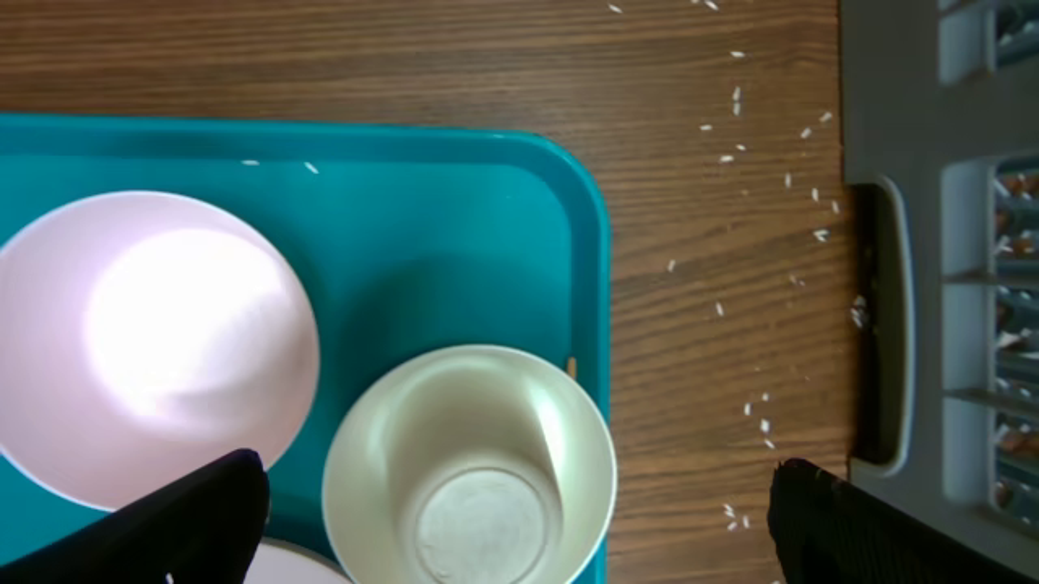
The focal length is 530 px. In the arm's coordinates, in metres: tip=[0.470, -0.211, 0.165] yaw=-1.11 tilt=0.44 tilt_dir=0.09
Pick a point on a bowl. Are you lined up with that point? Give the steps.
Bowl: pixel (471, 485)
Spot straight below the gripper: (468, 362)
Offset right in the image: about -0.002 m
Offset up in the image: about -0.034 m
Image right, in the arm's axes = (cos(yaw), sin(yaw)) = (cos(-1.11), sin(-1.11)) = (0.445, -0.896)
Image up, in the arm's axes = (-sin(yaw), cos(yaw)) = (0.896, 0.445)
Move = offset right * image right + offset up * image up = -0.002 * (0.445, -0.896) + (-0.034) * (0.896, 0.445) = (-0.031, -0.013) m
Goal = tip + move = (0.470, -0.211) + (-0.031, -0.013) = (0.439, -0.224) m
Length of the move = sqrt((-0.031)^2 + (-0.013)^2) = 0.034 m
Lined up (within 0.02 m)? 0.034 >= 0.02, so no
